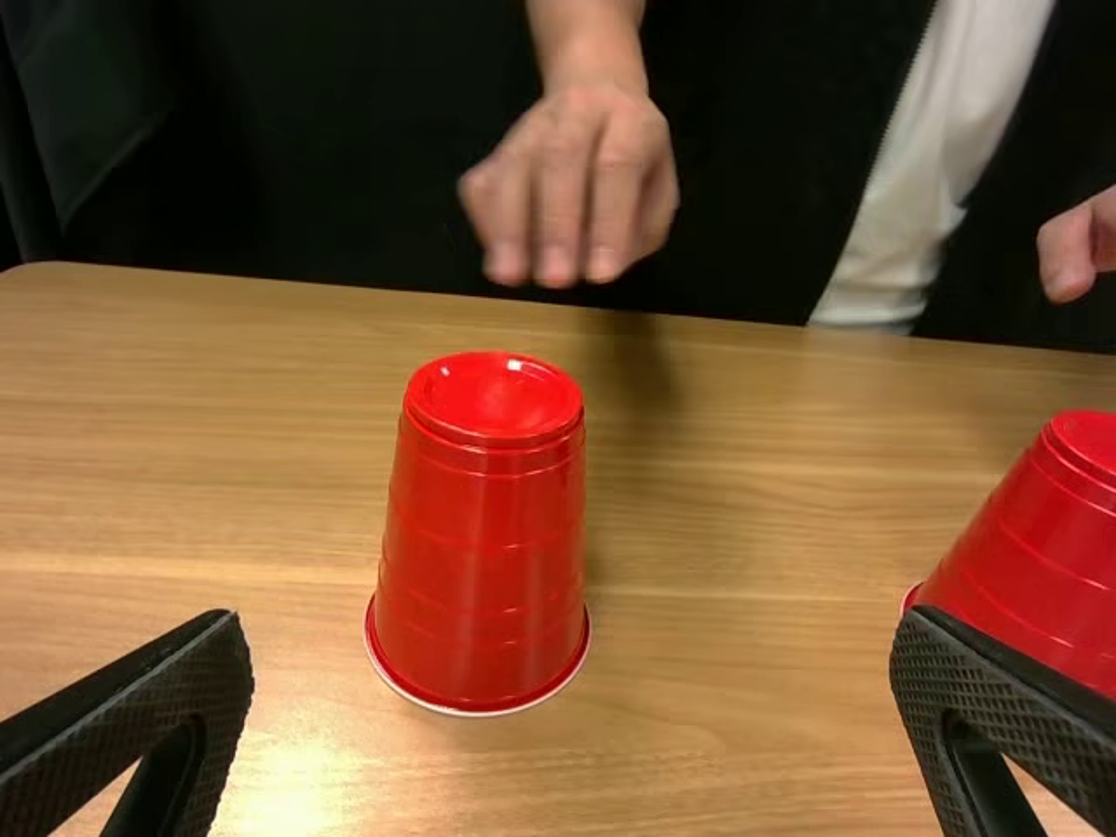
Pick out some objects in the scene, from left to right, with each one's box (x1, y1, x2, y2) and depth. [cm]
- red plastic cup: [366, 352, 589, 715]; 23.6 cm
- red plastic cup: [905, 412, 1116, 699]; 25.3 cm

